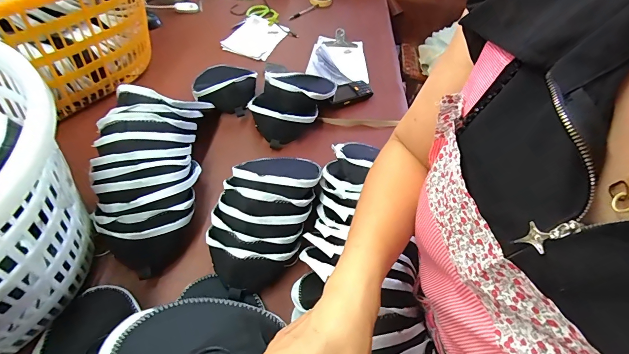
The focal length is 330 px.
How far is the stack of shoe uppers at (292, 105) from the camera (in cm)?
84.7
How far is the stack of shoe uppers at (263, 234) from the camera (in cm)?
60.5
